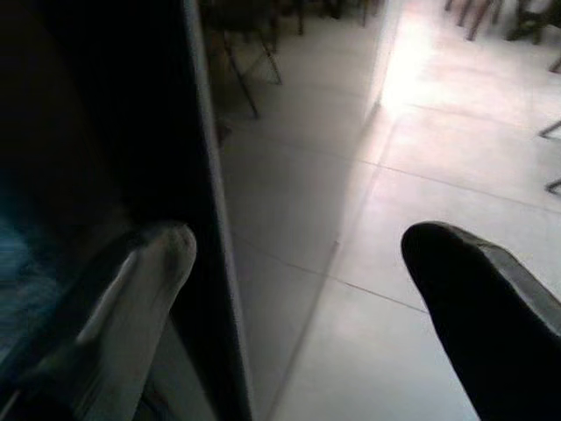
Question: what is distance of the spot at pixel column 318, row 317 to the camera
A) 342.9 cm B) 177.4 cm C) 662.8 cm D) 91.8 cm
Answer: D) 91.8 cm

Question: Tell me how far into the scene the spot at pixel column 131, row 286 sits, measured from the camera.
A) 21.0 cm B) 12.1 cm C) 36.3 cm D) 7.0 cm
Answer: D) 7.0 cm

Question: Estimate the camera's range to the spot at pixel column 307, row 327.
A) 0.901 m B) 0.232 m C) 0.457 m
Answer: A) 0.901 m

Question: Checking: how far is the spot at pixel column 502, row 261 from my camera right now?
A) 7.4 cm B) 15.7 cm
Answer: A) 7.4 cm

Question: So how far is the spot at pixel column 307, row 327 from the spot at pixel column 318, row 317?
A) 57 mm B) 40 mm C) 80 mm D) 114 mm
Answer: B) 40 mm

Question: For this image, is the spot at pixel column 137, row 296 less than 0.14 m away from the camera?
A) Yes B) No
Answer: A) Yes

